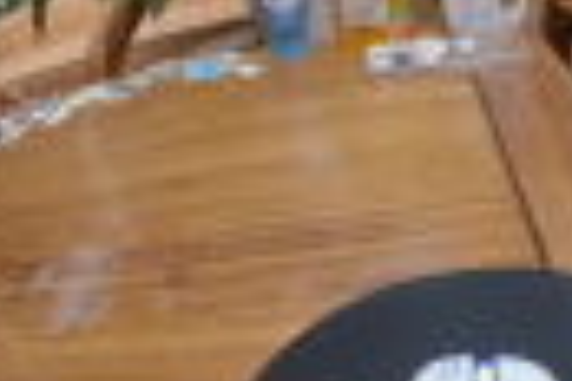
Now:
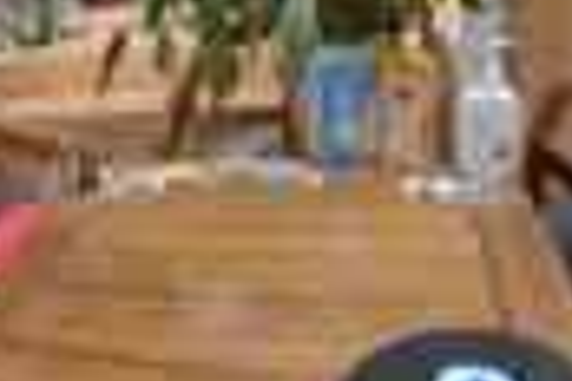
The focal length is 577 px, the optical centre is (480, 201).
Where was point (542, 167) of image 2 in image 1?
[565, 35]
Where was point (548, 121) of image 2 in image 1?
out of view
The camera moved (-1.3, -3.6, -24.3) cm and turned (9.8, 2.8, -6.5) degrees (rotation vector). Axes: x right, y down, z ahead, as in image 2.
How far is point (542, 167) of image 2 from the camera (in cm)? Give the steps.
Same point in image 1: (565, 35)
Lens distortion: too large to triangulate
Estimated depth ≈ 149.6 cm
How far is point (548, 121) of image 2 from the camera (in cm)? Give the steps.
Same point in image 1: out of view, so can't triangulate
Estimated depth ≈ 149.0 cm
